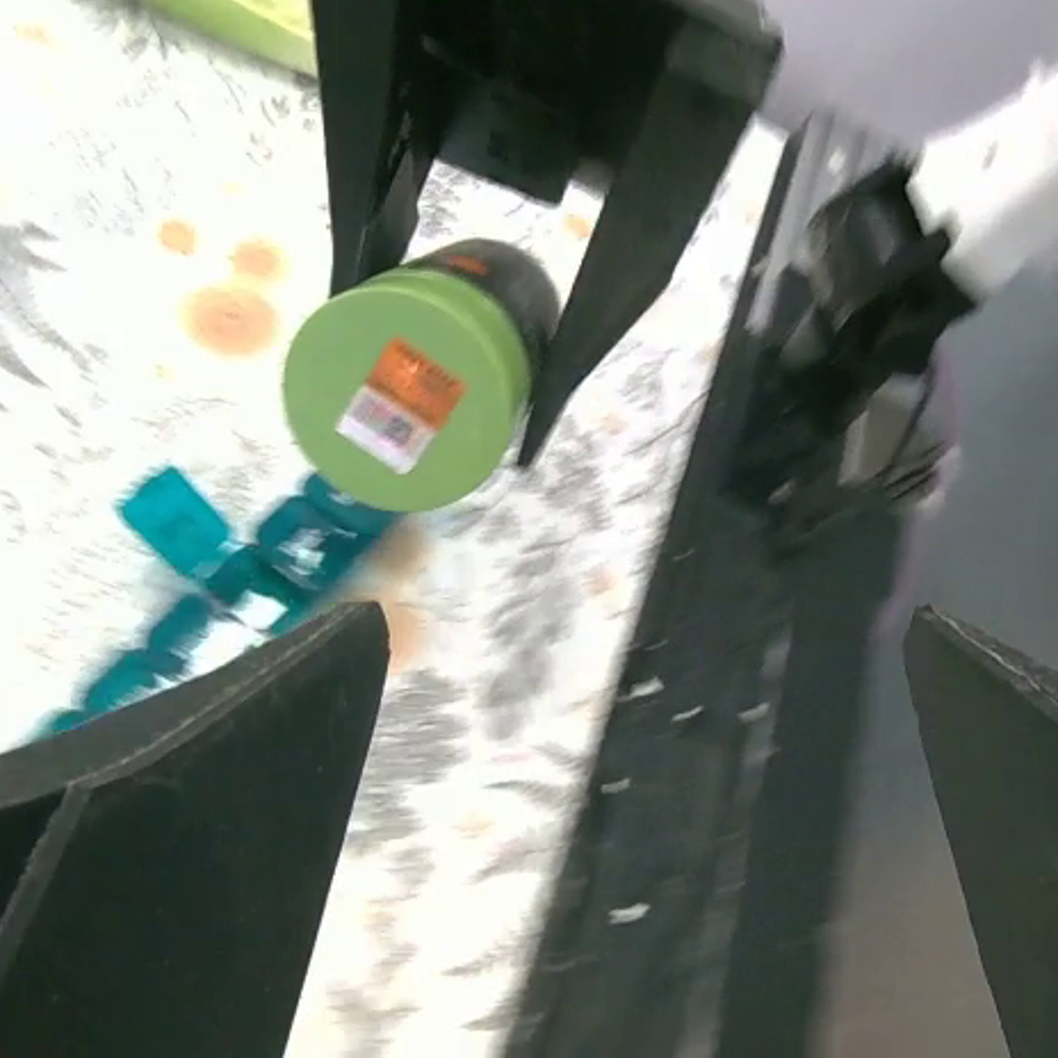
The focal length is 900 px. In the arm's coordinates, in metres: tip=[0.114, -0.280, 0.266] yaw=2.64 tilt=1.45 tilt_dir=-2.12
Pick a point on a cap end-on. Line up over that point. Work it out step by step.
Cap end-on: at (407, 395)
Going straight down, the gripper lands at: (422, 884)
Offset right in the image ≈ -0.045 m
Offset up in the image ≈ 0.056 m
Image right, in the arm's axes = (cos(yaw), sin(yaw)) = (cos(2.64), sin(2.64)) = (-0.877, 0.481)
Image up, in the arm's axes = (-sin(yaw), cos(yaw)) = (-0.481, -0.877)
Move = offset right × image right + offset up × image up = -0.045 × (-0.877, 0.481) + 0.056 × (-0.481, -0.877) = (0.013, -0.071) m
Target = tip + move = (0.114, -0.280) + (0.013, -0.071) = (0.127, -0.351) m
Distance to move = √(0.013² + (-0.071)²) = 0.072 m
Already lined up (within 0.02 m)? 0.072 ≥ 0.02, so no
